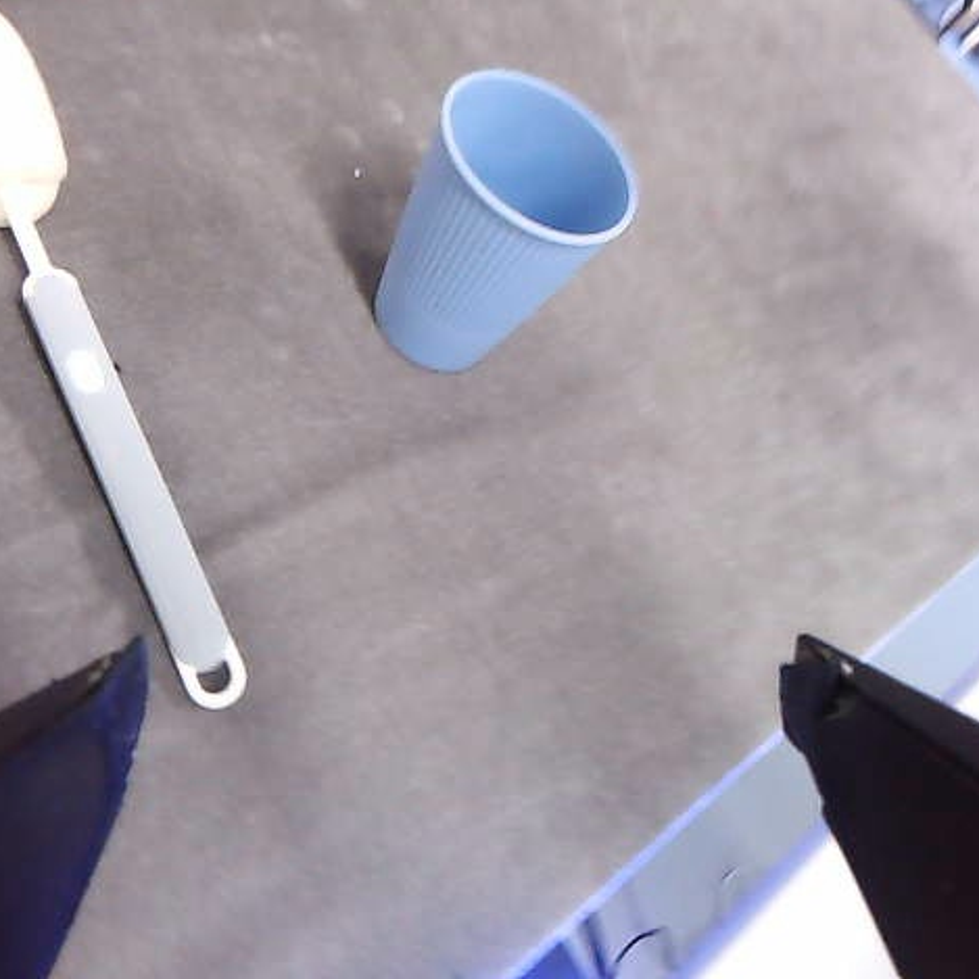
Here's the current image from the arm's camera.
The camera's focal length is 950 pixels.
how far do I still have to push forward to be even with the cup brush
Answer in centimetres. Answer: 19.7 centimetres.
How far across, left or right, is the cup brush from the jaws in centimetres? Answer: Left: 12.6 centimetres.
